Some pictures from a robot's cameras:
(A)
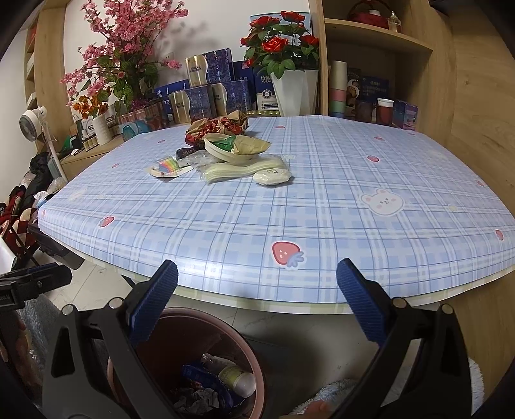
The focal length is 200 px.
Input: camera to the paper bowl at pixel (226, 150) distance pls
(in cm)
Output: The paper bowl at pixel (226, 150) sits about 29 centimetres away.
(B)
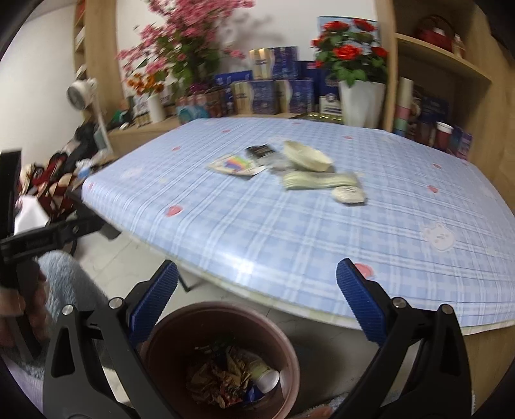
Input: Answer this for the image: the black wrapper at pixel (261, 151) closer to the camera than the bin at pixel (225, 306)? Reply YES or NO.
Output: NO.
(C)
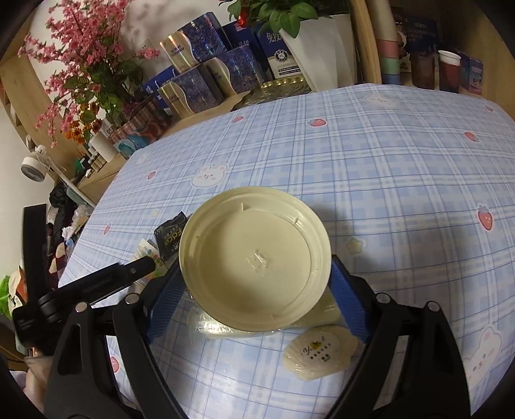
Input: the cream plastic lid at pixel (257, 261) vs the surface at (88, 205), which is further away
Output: I'd go with the surface at (88, 205).
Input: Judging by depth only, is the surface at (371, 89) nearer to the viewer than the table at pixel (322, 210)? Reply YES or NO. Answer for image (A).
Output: NO.
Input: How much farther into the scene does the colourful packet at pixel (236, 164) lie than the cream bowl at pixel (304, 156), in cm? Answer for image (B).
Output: Approximately 7 centimetres.
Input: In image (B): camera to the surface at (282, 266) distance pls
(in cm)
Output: About 19 centimetres from the camera.
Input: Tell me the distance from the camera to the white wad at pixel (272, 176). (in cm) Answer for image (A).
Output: Maybe 25 centimetres.
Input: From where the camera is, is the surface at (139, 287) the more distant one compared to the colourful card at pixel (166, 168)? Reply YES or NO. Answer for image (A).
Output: NO.
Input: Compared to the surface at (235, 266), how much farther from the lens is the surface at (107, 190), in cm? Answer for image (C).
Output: The surface at (107, 190) is farther by 39 centimetres.
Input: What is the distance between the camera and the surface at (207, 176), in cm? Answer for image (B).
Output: Approximately 34 centimetres.
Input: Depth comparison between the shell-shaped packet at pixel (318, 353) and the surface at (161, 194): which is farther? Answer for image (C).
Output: The more distant is the surface at (161, 194).
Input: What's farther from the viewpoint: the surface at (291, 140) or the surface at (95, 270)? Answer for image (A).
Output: It would be the surface at (95, 270).
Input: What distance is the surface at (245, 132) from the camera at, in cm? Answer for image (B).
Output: It's 53 centimetres away.
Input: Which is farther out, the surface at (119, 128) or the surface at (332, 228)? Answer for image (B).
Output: The surface at (119, 128) is more distant.
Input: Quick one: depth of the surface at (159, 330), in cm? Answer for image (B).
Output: I'd say 26 centimetres.
